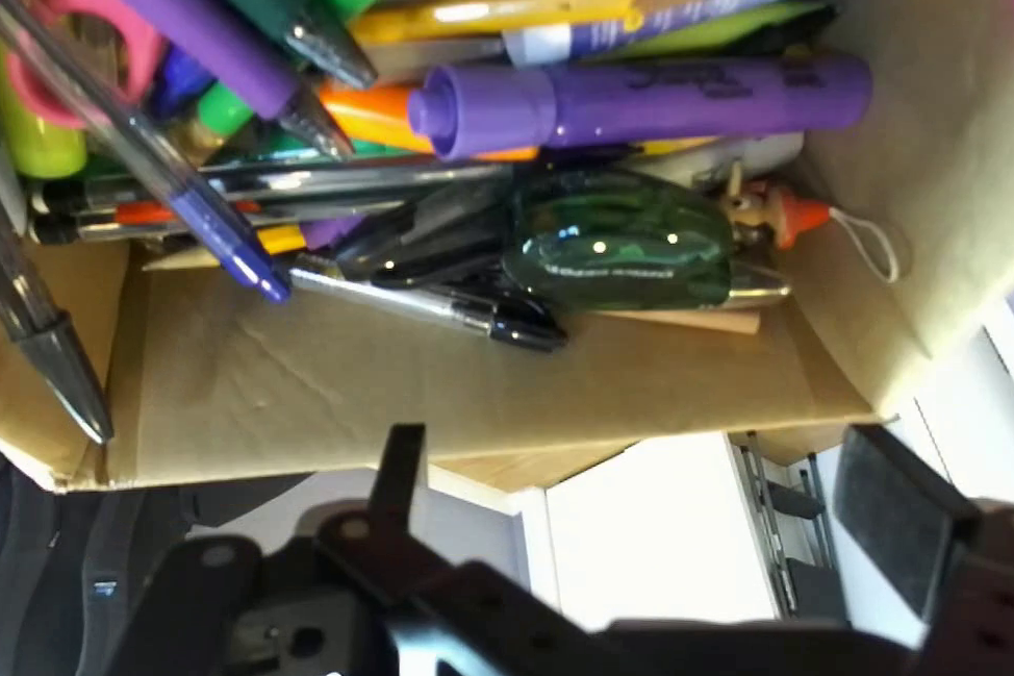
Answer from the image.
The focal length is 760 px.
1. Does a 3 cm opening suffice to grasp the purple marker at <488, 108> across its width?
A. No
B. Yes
B. Yes
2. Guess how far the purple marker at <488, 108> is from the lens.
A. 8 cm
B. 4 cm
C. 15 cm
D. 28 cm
C. 15 cm
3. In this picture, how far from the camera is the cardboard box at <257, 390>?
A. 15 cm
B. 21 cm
B. 21 cm
